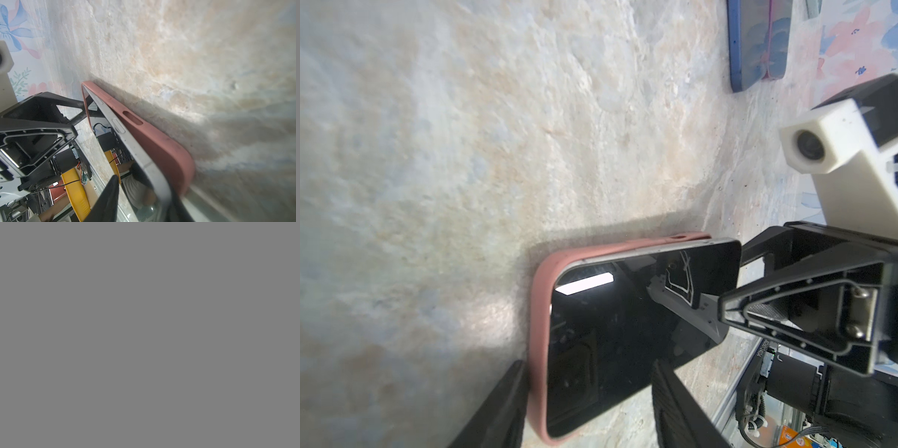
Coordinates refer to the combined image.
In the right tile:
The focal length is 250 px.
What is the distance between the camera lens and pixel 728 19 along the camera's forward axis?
191 mm

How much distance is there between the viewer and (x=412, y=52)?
0.207 ft

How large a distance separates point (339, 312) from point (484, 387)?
0.049 metres

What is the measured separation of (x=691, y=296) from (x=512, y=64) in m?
0.139

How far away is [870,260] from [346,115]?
213 millimetres

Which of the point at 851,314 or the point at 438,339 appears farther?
the point at 851,314

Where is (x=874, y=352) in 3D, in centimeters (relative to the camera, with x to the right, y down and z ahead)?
(14.6, 6.4, 13.7)

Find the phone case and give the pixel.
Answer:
(538, 310)

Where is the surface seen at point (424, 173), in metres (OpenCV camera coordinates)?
(-0.048, -0.013, 0.067)

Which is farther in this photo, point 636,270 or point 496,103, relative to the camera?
point 636,270

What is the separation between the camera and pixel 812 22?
1.300 feet

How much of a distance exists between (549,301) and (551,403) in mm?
39

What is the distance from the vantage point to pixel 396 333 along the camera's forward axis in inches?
2.58

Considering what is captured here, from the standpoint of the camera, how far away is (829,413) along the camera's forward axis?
31.5 centimetres

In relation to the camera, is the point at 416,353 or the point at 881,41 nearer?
the point at 416,353

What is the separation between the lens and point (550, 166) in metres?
0.096

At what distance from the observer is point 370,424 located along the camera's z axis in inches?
2.49

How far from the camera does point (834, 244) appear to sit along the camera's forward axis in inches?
6.30
